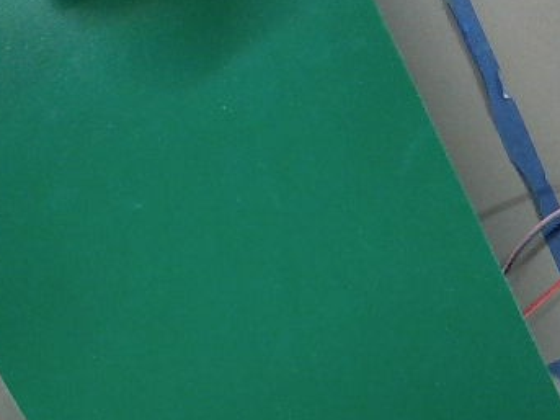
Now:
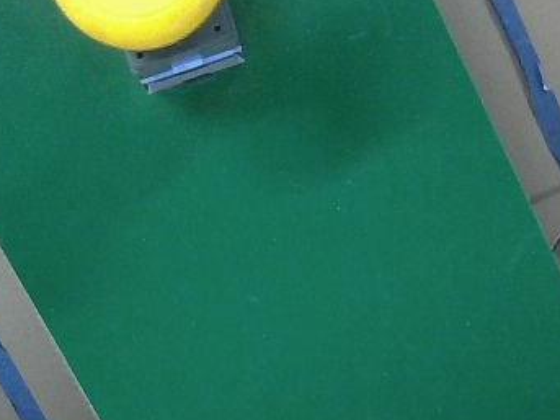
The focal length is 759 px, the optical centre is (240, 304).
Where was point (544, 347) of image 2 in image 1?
[493, 365]
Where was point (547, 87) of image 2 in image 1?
[508, 95]
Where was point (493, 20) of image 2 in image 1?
[452, 26]
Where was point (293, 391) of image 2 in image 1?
[235, 409]
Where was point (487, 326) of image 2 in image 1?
[434, 343]
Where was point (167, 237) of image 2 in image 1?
[104, 251]
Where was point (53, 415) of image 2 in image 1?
out of view
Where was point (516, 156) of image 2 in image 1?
[476, 165]
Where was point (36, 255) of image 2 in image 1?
out of view
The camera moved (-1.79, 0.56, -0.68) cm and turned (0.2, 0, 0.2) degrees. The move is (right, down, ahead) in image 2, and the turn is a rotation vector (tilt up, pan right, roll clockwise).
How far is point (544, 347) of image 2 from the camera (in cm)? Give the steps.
Match in image 1: (493, 365)
Lens distortion: small
Without the rotation = (493, 365) rotated by (-0.2, 0, -0.2) degrees = (493, 367)
Parallax in x = 493 − 544 = -51 px
Pixels from centre = 493 − 240 = 253 px
Depth = (focal length × move right − pixels from centre × move ahead) ÷ parallax = (759 × (-1.79) − 253 × (-0.68)) ÷ (-51) = (-1358.61 − (-172.04)) ÷ (-51) = -1186.57 ÷ (-51) = 23.3 cm
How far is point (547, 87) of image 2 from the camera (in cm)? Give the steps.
Match in image 1: (508, 95)
Lens distortion: small
Without the rotation = (508, 95) rotated by (-0.2, 0, -0.2) degrees = (507, 97)
Parallax in x = 507 − 547 = -40 px
Pixels from centre = 507 − 240 = 267 px
Depth = (focal length × move right − pixels from centre × move ahead) ÷ parallax = (759 × (-1.79) − 267 × (-0.68)) ÷ (-40) = (-1358.61 − (-181.56)) ÷ (-40) = -1177.05 ÷ (-40) = 29.4 cm
